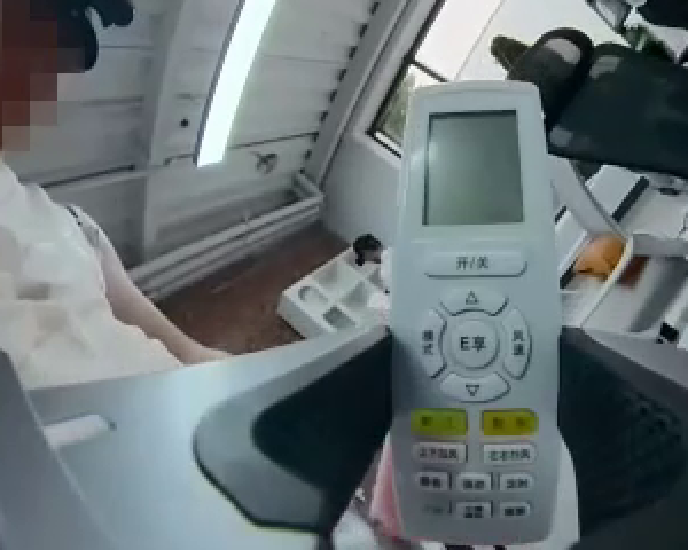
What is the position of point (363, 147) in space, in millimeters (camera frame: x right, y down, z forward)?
(157, -1326, 3577)

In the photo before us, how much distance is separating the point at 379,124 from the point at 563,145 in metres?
3.31

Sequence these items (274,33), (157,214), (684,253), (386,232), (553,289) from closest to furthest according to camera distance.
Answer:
(553,289)
(684,253)
(274,33)
(157,214)
(386,232)

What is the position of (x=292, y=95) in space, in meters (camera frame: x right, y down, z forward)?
(-0.550, -1.559, 2.959)

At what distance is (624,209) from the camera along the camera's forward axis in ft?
7.77

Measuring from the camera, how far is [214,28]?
1924 millimetres

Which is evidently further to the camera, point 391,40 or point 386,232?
point 386,232

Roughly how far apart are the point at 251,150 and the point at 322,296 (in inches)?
56.27

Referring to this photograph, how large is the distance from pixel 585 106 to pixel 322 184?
355.6cm

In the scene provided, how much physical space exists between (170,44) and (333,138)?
2163 millimetres

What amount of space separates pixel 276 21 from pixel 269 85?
22.47 inches

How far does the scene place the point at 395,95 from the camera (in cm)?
337.9

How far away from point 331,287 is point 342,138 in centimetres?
161.2

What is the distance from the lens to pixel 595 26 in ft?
6.09

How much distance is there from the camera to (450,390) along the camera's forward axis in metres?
0.10

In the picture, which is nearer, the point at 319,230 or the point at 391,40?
the point at 391,40

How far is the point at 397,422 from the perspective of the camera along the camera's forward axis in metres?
0.11

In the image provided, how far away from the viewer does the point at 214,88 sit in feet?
6.23

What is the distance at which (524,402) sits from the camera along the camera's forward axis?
9.3 cm

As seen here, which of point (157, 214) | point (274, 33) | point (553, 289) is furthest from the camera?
point (157, 214)

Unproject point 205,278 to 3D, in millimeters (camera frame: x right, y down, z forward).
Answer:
(-1208, 65, 3236)

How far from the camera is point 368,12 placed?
2.70 meters

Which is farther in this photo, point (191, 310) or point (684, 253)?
point (191, 310)
